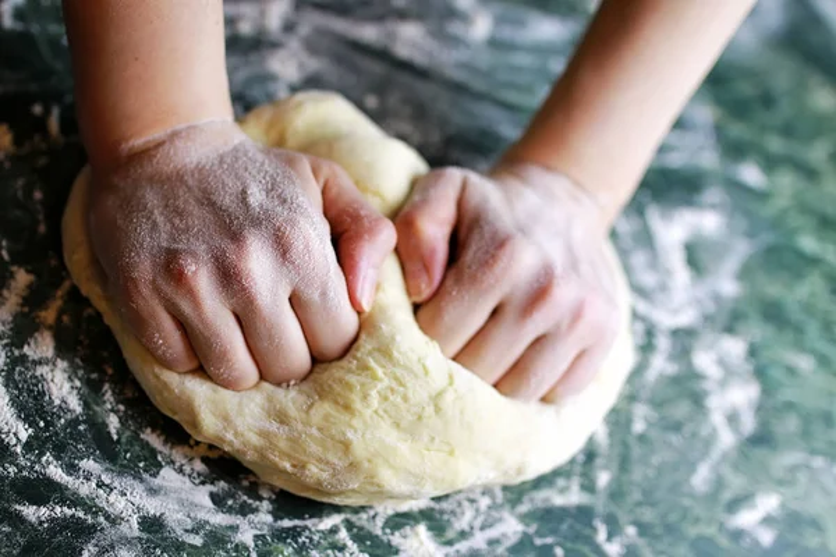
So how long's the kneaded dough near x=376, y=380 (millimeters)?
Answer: 175mm
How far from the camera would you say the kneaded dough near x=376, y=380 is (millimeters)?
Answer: 391mm
